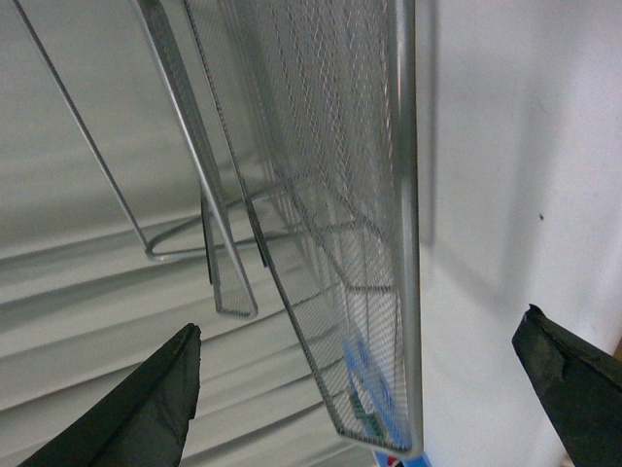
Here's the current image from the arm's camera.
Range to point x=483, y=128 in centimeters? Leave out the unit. 21.5
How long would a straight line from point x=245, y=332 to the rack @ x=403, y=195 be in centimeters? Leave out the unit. 64.8
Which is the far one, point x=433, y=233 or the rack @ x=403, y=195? point x=433, y=233
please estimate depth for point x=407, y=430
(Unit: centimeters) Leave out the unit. 20.1
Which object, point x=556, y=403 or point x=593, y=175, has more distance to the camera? point x=593, y=175
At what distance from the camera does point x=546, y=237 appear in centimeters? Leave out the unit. 19.5
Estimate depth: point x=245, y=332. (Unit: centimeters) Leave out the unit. 73.4
